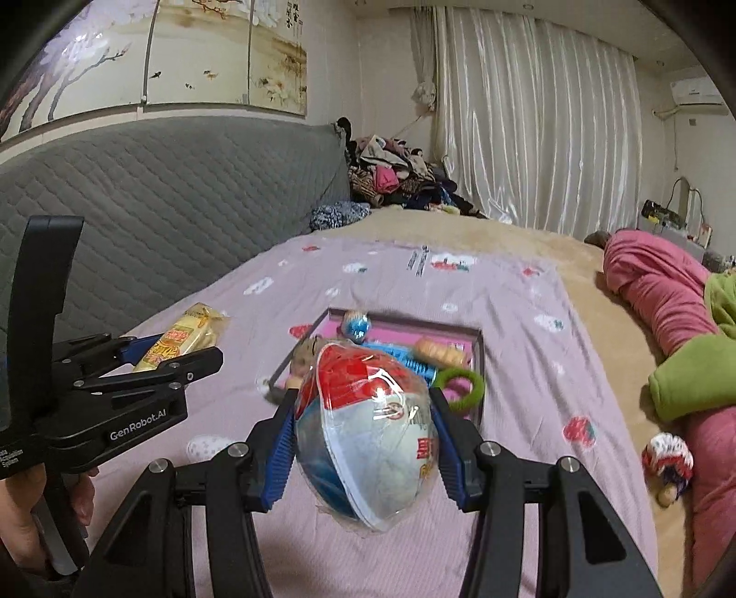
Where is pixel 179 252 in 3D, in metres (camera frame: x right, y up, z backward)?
(-0.554, 0.206, -0.693)

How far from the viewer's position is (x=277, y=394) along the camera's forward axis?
39.3cm

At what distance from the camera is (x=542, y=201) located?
6.737 ft

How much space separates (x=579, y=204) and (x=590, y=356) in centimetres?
248.5

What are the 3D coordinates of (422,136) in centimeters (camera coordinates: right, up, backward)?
(52.9, 173.6, -220.6)

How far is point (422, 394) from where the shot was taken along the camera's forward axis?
0.09 meters

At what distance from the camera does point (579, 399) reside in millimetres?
346

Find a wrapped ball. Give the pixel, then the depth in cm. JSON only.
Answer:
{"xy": [368, 437], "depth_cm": 7.5}

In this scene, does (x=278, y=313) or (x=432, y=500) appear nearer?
(x=432, y=500)

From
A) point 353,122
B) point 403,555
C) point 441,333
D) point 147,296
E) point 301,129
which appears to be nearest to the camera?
point 403,555

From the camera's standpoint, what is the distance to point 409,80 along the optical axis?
76.50 inches

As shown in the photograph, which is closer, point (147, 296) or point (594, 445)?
point (594, 445)

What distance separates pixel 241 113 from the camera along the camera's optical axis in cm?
100.6

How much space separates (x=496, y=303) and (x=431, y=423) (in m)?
0.58

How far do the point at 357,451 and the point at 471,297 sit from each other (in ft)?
2.00

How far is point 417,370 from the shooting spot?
0.45m

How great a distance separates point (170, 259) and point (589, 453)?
102.2cm

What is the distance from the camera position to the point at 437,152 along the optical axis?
2199 mm
